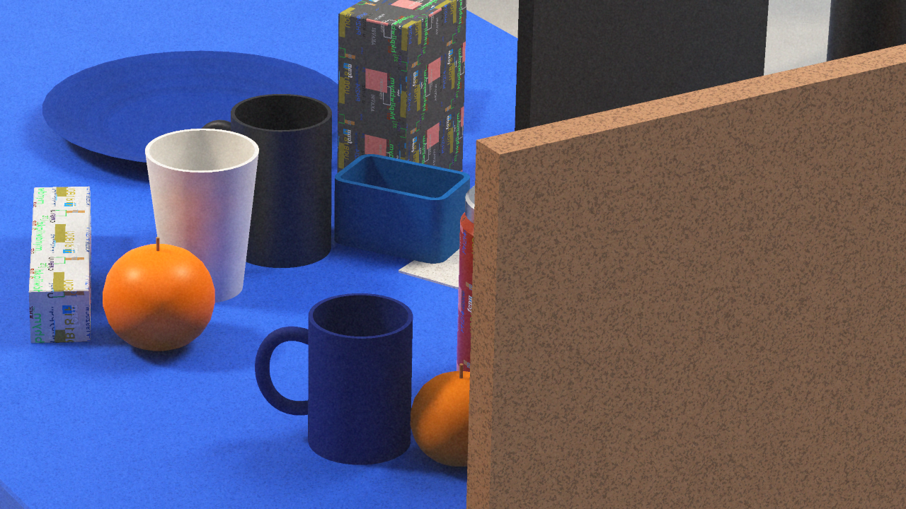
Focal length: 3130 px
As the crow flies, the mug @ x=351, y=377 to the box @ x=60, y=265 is 1 ft.
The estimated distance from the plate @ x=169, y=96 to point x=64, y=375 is 2 ft.
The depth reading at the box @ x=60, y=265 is 8 ft.
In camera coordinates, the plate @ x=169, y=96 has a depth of 9 ft.
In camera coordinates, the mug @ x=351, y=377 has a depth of 7 ft.
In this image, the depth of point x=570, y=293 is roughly 5 ft.
